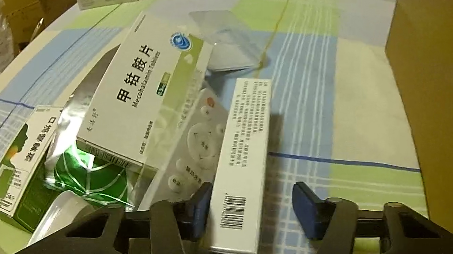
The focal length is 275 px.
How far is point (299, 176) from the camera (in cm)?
18.6
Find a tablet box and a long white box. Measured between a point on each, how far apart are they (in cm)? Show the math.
Tablet box: pixel (144, 88), depth ≈ 18.1 cm
Long white box: pixel (243, 157), depth ≈ 15.2 cm
Difference in the image plane ≈ 8.2 cm
Depth difference = 18.1 − 15.2 = 2.9 cm
Distance = √(difference in the image plane² + depth difference²) = √(8.2² + 2.9²) = 8.7 cm
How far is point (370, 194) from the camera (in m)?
0.172
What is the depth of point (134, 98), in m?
0.174
